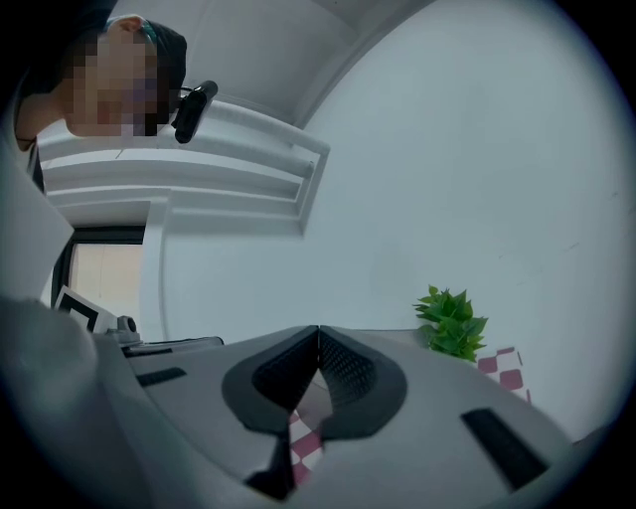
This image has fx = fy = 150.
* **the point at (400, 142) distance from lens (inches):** 21.1
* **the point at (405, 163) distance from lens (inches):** 21.0
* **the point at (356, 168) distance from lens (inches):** 29.0
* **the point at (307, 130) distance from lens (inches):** 42.8
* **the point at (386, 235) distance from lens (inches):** 24.7
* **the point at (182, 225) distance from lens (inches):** 25.8
